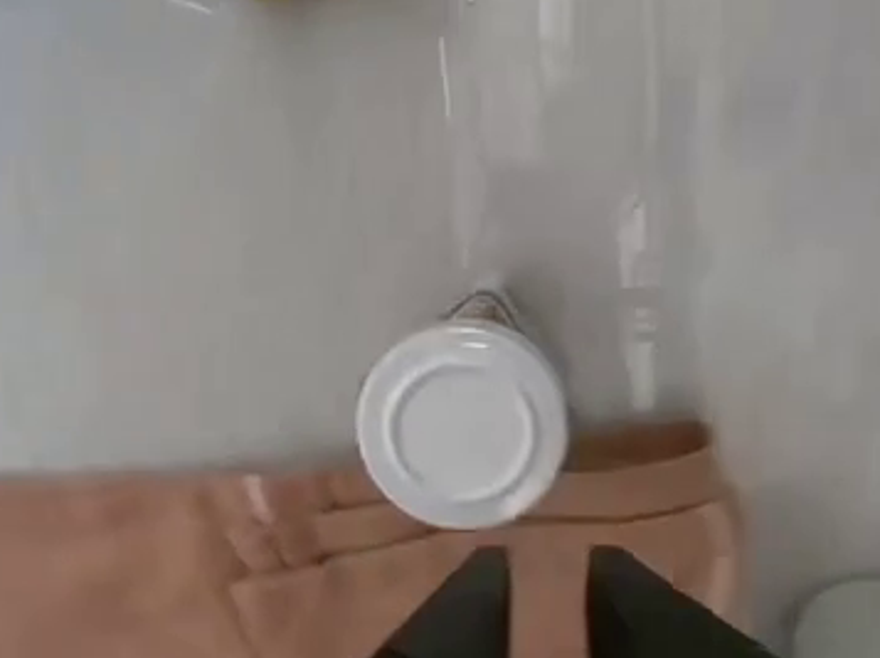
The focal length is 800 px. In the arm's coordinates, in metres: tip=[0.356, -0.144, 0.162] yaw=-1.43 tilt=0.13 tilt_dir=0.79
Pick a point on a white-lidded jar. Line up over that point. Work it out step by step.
White-lidded jar: at (464, 422)
Where the gripper would land: (553, 468)
Gap right in the image ≈ -0.019 m
Gap up in the image ≈ 0.010 m
Image right, in the arm's axes = (cos(yaw), sin(yaw)) = (cos(-1.43), sin(-1.43)) = (0.140, -0.990)
Image up, in the arm's axes = (-sin(yaw), cos(yaw)) = (0.990, 0.140)
Move = gap right * image right + gap up * image up = -0.019 * (0.140, -0.990) + 0.010 * (0.990, 0.140) = (0.007, 0.020) m
Target = tip + move = (0.356, -0.144) + (0.007, 0.020) = (0.363, -0.124) m
Distance to move = sqrt(0.007^2 + 0.020^2) = 0.021 m
Lined up to begin with (within 0.02 m)? 0.021 >= 0.02, so no
